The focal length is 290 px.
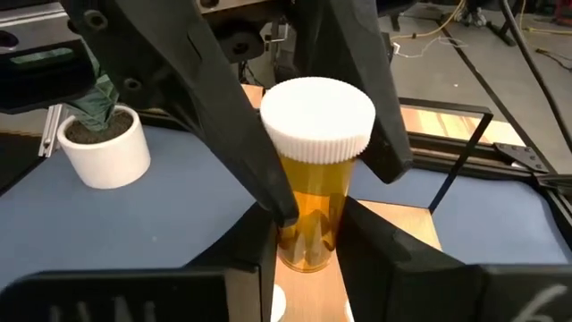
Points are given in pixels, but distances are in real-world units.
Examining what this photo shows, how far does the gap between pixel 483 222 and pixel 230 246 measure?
423 millimetres

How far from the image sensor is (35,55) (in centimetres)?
10.1

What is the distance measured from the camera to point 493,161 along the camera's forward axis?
0.462 meters

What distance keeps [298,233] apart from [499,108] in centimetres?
272.5

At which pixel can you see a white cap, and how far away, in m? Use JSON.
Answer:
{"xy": [318, 116], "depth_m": 0.061}

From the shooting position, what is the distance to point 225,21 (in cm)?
11.4

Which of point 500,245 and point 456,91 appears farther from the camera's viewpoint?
point 456,91

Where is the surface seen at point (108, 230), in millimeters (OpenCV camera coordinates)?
(-208, 85, 343)

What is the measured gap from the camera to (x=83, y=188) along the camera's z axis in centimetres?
38.9

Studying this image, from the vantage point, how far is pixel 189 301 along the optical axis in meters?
0.034

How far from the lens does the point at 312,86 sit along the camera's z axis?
70mm

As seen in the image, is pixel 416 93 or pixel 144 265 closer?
pixel 144 265

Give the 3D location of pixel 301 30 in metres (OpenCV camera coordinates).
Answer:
(0.006, -0.046, 0.105)

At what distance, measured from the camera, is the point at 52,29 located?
0.289 feet

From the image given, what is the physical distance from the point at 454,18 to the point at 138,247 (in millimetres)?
4377

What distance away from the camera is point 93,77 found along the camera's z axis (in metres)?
0.113

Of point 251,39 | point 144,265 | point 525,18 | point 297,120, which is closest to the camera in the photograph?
point 297,120

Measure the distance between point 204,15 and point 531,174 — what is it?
0.524 metres
